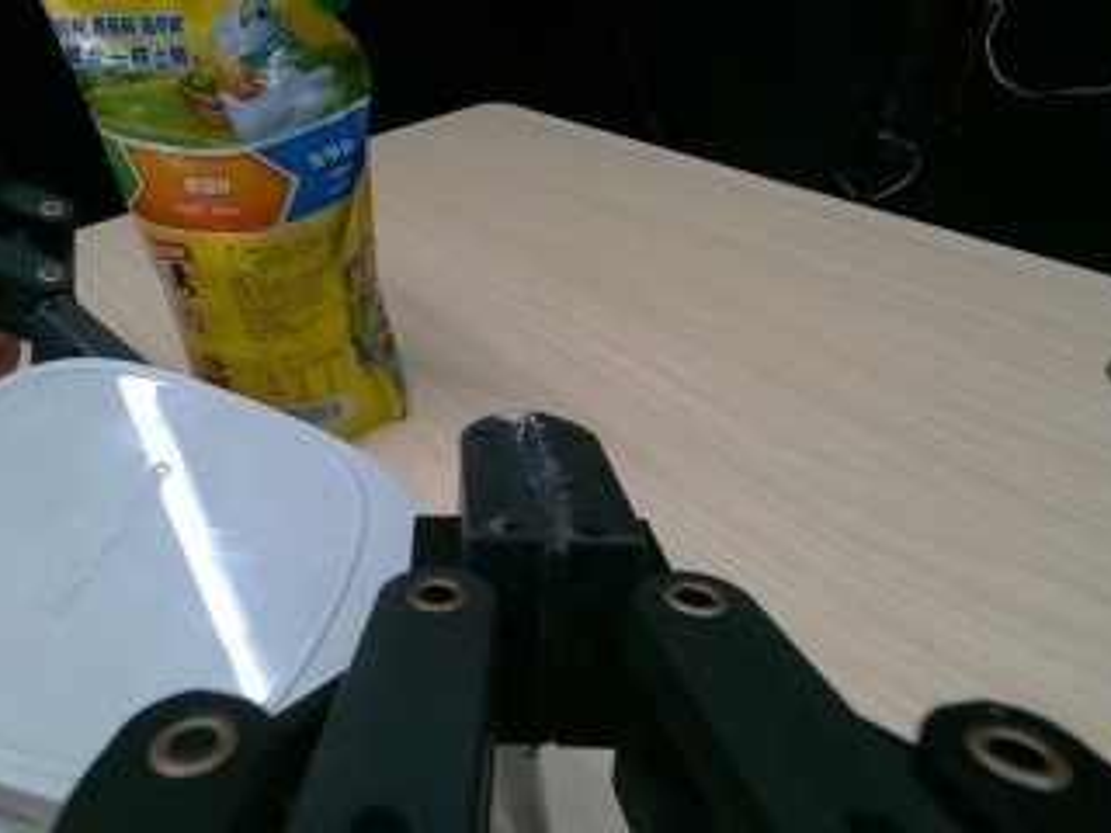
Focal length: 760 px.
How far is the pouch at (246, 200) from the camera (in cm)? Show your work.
Physical size ≈ 8.9 cm
Edges: (144, 242), (366, 152)
Size in the image = √((366 − 144)² + (242 − 152)²) = 240 px
Depth = focal length × physical size ÷ size in the image = 760 × 8.9 ÷ 240 = 28.2 cm
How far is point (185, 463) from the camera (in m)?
0.122
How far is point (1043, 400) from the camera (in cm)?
31.6
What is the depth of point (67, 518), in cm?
12.2
